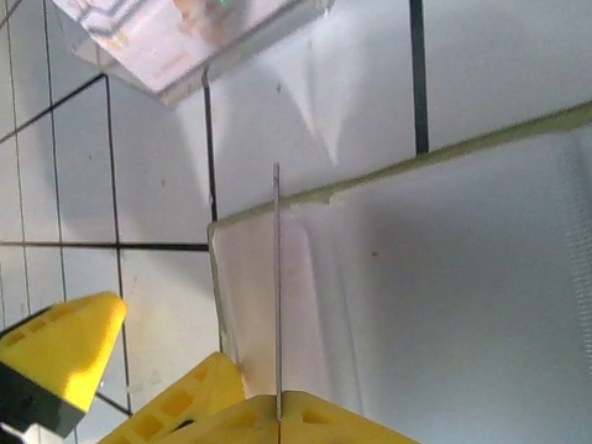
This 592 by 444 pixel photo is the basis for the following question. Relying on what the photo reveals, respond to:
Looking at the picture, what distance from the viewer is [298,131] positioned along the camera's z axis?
0.17 meters

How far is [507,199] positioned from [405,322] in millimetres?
44

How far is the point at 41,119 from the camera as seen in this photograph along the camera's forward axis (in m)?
0.37

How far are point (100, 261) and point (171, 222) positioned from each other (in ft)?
0.31

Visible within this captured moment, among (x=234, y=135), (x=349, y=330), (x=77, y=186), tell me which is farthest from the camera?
(x=77, y=186)

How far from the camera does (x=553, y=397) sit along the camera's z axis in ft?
0.37

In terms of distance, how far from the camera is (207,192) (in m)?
0.21

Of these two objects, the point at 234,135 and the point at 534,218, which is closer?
the point at 534,218

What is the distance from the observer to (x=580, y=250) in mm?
108

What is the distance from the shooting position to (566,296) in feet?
0.36

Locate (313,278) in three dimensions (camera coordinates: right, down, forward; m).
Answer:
(0.006, 0.019, 0.165)

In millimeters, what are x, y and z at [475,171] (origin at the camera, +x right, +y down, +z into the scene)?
(44, -13, 125)

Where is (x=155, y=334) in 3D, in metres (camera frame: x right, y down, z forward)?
(-0.074, 0.059, 0.251)

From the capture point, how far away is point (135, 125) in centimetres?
25.5

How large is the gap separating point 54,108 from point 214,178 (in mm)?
207

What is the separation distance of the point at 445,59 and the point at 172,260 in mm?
155

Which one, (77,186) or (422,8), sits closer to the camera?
(422,8)

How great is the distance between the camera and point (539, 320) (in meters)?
0.12

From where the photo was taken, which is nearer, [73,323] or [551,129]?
[551,129]

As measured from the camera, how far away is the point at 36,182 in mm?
385

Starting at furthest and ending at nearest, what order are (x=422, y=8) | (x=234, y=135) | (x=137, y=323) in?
(x=137, y=323) > (x=234, y=135) > (x=422, y=8)

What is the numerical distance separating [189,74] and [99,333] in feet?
0.45
